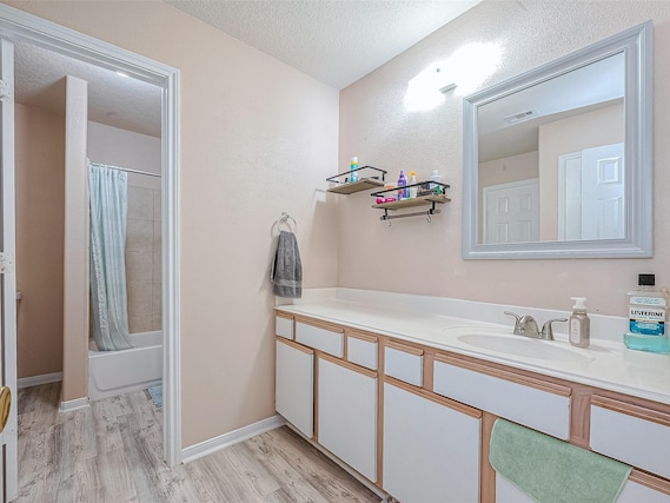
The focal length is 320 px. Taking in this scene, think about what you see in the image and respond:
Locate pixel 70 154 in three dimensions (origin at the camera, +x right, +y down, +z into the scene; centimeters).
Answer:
(-198, -72, 236)

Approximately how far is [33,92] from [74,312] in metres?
1.90

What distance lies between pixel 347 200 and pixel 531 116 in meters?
1.30

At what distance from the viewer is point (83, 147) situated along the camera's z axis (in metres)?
2.41

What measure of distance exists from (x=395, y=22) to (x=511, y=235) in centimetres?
138

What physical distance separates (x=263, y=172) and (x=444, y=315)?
4.80 feet

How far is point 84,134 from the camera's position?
7.99 ft

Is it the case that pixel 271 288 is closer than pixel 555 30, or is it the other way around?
pixel 555 30

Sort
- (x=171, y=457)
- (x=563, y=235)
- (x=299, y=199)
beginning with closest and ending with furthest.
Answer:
(x=563, y=235)
(x=171, y=457)
(x=299, y=199)

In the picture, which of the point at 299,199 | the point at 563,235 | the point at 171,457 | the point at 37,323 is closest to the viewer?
the point at 563,235

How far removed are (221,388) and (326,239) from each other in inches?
49.6

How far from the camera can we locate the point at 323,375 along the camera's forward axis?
5.76 ft

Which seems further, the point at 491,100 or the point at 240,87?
the point at 240,87

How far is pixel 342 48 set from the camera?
2.09 metres

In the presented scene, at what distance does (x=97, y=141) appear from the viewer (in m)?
3.21

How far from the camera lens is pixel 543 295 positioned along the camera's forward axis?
1.45m

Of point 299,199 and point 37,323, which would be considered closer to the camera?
point 299,199

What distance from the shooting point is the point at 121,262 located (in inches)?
116

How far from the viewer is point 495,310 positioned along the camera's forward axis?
62.7 inches

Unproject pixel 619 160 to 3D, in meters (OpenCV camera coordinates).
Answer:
(1.13, -0.36, 1.26)

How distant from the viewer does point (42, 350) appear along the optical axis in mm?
2923

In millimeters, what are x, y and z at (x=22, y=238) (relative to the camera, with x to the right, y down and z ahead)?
(-2781, -116, 2821)

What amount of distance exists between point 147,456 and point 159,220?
2.40 meters
